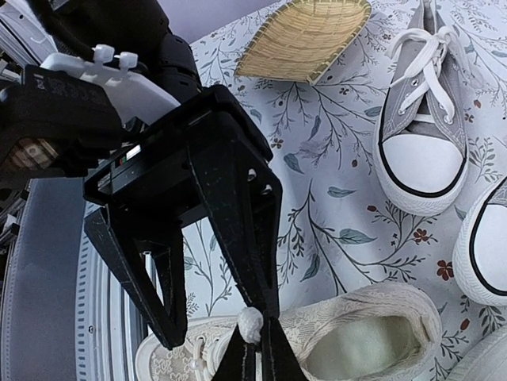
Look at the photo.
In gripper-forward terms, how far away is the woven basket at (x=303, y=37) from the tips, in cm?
Approximately 36.3 centimetres.

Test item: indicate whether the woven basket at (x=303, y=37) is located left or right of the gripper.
Right.

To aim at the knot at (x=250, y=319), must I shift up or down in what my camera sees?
Up.

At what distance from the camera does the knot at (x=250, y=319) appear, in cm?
Approximately 8.4 centimetres.

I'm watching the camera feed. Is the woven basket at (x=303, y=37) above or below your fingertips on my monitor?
Above.

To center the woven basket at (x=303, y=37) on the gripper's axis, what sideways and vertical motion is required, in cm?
Right by 7.5 centimetres, up by 14.0 centimetres.

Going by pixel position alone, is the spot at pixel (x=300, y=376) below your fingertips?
Yes.

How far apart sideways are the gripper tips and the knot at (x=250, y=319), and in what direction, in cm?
Left by 0.3 centimetres.

